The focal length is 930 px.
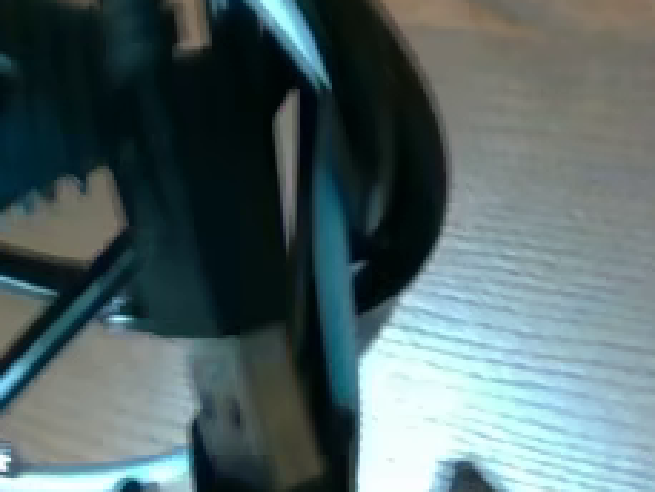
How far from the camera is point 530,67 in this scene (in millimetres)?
258

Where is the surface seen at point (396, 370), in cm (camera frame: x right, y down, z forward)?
(2.0, 3.8, 28.5)

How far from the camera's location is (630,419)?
0.872 feet

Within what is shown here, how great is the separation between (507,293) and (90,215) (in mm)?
149

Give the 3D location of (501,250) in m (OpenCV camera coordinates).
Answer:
(0.049, 0.001, 0.269)

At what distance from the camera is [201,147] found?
0.099 meters

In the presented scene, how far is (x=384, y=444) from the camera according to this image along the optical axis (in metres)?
0.290

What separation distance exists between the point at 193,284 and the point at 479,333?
187mm

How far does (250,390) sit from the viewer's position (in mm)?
102

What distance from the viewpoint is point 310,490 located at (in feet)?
0.349

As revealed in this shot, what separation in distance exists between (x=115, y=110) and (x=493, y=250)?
18.1 cm

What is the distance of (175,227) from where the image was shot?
9.9 centimetres

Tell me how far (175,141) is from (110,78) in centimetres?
1.5

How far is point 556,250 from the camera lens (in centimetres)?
26.4

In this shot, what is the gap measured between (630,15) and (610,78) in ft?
0.056

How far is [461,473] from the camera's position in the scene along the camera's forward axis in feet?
0.921

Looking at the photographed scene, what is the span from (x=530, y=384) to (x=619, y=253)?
0.150 ft

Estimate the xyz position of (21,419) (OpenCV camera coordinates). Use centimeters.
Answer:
(-11.2, 6.3, 33.4)
